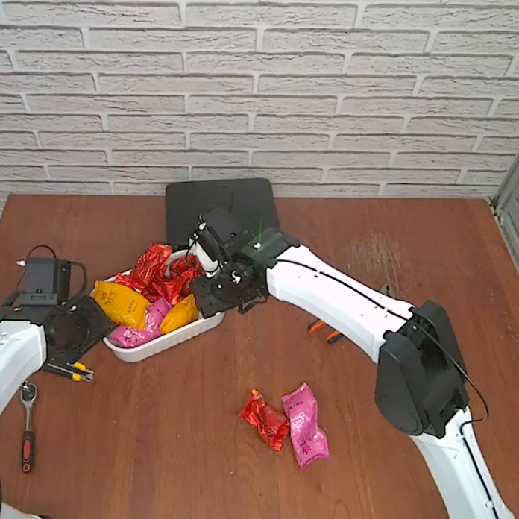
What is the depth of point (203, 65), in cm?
101.8
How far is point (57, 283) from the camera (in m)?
0.74
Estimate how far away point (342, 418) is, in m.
0.91
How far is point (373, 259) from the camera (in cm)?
112.4
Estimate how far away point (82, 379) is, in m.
0.95
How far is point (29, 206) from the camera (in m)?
1.22
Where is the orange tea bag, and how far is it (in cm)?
(129, 309), 95.3 cm
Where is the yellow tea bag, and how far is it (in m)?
(184, 312), 0.972 m
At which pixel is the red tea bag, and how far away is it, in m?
(268, 420), 0.871 m
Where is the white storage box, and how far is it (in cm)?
(129, 353), 94.1 cm
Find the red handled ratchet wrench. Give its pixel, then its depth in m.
(28, 392), 0.919 m
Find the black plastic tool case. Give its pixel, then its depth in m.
(252, 202), 1.206 m
